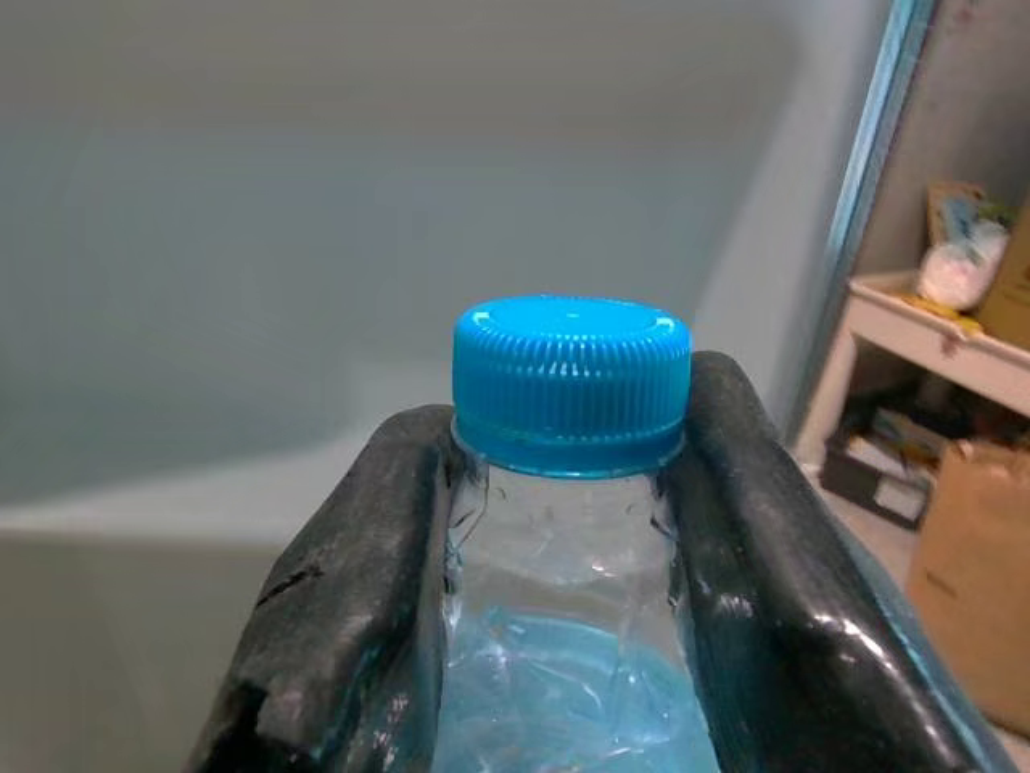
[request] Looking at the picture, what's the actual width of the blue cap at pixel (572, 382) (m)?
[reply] 0.028 metres
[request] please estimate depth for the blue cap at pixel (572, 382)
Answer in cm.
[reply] 6.9 centimetres
